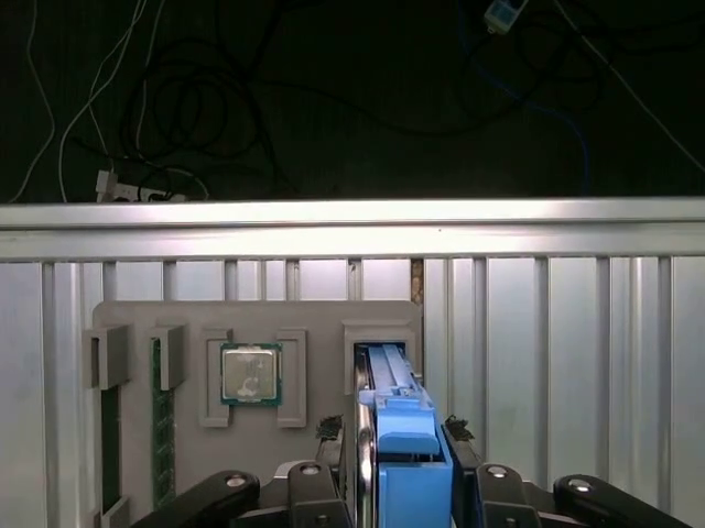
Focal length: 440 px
What is the distance between the disk at pixel 404,441 and the green memory stick at pixel 163,418, measured point to point? 19.2 cm
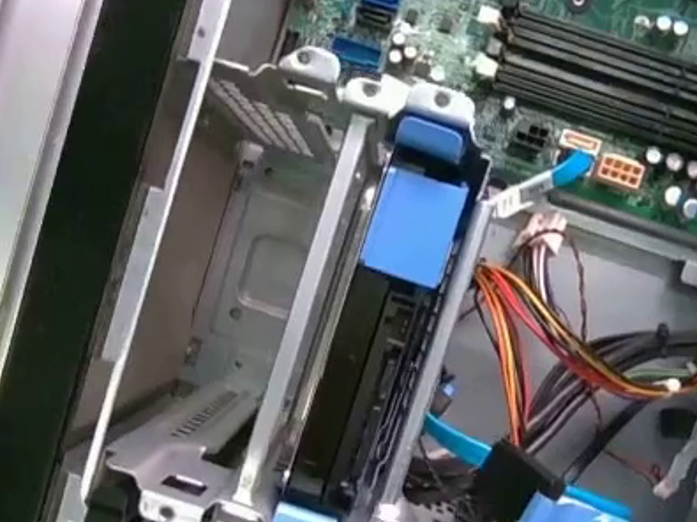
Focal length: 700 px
What is the distance between the disk at pixel 357,372 and the surface at 636,304, measured point to point? 19.2 cm
